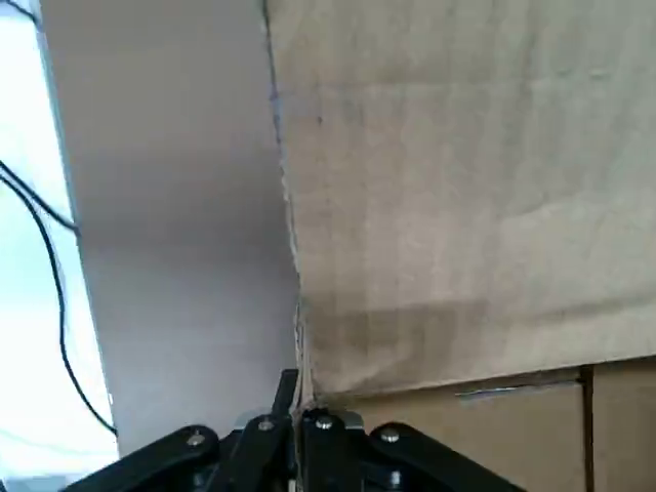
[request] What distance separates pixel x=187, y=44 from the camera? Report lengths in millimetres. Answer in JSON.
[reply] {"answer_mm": 371}
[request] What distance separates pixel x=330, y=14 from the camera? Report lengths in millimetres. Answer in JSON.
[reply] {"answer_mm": 107}
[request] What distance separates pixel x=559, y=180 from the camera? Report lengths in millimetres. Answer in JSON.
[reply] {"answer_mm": 129}
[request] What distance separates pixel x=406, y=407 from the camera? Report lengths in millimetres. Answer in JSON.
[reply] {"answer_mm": 192}
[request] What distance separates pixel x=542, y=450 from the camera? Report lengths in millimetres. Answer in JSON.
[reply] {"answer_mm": 205}
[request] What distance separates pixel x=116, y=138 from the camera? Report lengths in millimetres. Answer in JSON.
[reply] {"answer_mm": 394}
